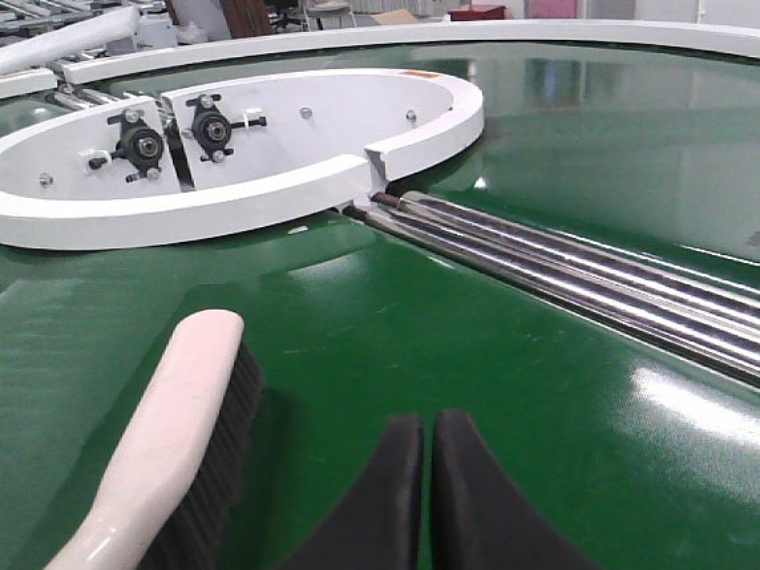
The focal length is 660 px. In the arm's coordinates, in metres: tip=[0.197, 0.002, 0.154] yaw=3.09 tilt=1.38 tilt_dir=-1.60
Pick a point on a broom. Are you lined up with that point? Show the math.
Broom: pixel (158, 433)
Where the gripper would land if lowered vertically: below the picture
Error right in the picture ~ -0.115 m
Error up in the picture ~ 0.115 m
Picture right, in the arm's axes = (cos(yaw), sin(yaw)) = (cos(3.09), sin(3.09)) = (-0.999, 0.052)
Picture up, in the arm's axes = (-sin(yaw), cos(yaw)) = (-0.052, -0.999)
Move = error right * picture right + error up * picture up = -0.115 * (-0.999, 0.052) + 0.115 * (-0.052, -0.999) = (0.109, -0.121) m
Goal = tip + move = (0.197, 0.002) + (0.109, -0.121) = (0.306, -0.119) m
Length of the move = sqrt(0.109**2 + (-0.121)**2) = 0.163 m
Lined up (within 0.02 m)? 0.163 >= 0.02, so no
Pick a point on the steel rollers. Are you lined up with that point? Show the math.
Steel rollers: pixel (599, 286)
Where the gripper would land if lowered vertically: below the picture
Error right in the picture ~ 0.116 m
Error up in the picture ~ 0.318 m
Picture right, in the arm's axes = (cos(yaw), sin(yaw)) = (cos(3.09), sin(3.09)) = (-0.999, 0.052)
Picture up, in the arm's axes = (-sin(yaw), cos(yaw)) = (-0.052, -0.999)
Move = error right * picture right + error up * picture up = 0.116 * (-0.999, 0.052) + 0.318 * (-0.052, -0.999) = (-0.132, -0.312) m
Goal = tip + move = (0.197, 0.002) + (-0.132, -0.312) = (0.065, -0.310) m
Length of the move = sqrt((-0.132)**2 + (-0.312)**2) = 0.339 m
Lined up (within 0.02 m)? 0.339 >= 0.02, so no
